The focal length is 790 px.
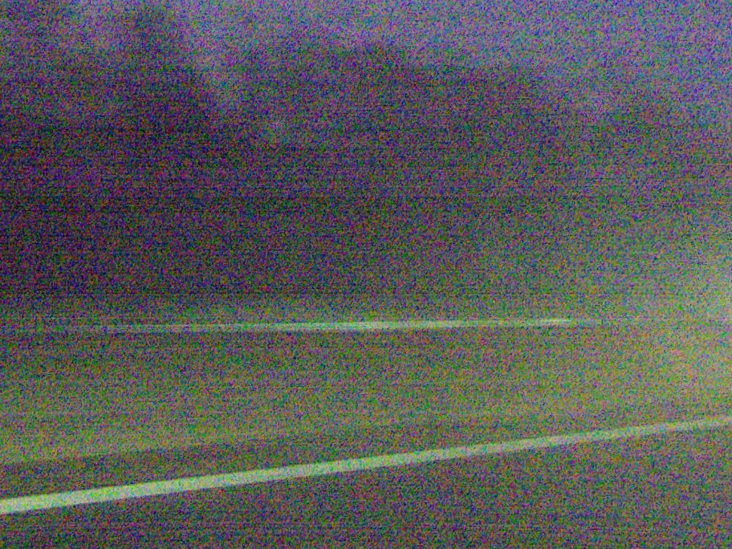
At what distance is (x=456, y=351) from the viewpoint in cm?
876

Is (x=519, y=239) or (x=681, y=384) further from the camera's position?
(x=519, y=239)

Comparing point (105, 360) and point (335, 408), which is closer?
point (105, 360)

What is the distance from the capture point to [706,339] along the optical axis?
37.2ft

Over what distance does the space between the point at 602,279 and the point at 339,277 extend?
749 inches

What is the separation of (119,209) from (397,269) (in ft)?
47.7

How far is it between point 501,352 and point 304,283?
28720mm

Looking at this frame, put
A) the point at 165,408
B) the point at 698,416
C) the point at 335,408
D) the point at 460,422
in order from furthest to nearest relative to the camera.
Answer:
the point at 698,416 → the point at 460,422 → the point at 335,408 → the point at 165,408

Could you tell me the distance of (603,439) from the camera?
24.5ft

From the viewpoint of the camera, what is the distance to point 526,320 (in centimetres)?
997

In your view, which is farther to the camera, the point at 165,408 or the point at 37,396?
the point at 165,408

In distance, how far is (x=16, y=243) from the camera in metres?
30.5

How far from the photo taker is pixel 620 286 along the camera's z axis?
50.4m

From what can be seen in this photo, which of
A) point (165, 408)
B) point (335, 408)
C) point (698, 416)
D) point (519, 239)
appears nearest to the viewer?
point (165, 408)

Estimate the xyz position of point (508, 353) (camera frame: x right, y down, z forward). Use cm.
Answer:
(158, 86, 920)

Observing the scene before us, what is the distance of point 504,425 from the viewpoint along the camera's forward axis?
24.9 feet

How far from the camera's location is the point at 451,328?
882cm

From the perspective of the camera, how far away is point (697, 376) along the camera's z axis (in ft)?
35.9

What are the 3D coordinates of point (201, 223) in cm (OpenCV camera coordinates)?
(-807, -240, 3792)

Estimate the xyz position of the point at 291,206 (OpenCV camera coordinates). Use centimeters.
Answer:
(-448, -385, 4664)

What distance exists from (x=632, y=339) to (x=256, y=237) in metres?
28.6

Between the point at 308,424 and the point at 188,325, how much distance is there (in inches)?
57.5

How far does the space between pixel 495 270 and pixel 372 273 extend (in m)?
8.54
